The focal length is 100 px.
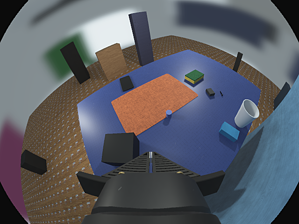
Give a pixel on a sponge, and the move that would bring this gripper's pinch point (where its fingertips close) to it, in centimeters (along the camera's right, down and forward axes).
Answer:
[194, 76], offset (24.8, -24.6, 39.1)

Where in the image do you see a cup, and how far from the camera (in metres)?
[243, 115], 0.269 metres

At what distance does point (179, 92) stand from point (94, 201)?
161.7 cm

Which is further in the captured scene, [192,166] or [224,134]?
[224,134]

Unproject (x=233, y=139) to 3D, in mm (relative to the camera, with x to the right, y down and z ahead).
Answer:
(318, 105, 285)

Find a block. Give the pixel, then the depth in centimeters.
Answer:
[229,131], 29.7 centimeters

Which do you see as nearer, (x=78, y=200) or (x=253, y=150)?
(x=253, y=150)

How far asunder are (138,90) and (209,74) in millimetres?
460

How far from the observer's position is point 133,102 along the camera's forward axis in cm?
48.4

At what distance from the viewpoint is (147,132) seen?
382mm

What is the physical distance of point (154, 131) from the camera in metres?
0.38

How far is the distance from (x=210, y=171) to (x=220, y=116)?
23.6cm

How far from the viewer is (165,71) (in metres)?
0.61

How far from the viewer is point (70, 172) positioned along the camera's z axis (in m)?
1.11

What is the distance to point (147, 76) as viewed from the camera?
1.986 feet

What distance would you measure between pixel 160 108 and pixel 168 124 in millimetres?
89

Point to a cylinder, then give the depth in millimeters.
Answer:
[168, 113], 388 millimeters

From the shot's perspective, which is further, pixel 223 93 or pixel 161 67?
pixel 161 67

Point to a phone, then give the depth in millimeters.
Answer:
(126, 83), 576 millimeters

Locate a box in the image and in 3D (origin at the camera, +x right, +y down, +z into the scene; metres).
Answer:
[120, 148], at (-0.084, 0.106, 0.275)

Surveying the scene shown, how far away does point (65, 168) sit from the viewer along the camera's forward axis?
1155mm

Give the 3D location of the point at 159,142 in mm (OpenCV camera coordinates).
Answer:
(37, 108, 351)

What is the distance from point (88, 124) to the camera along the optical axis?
0.45m
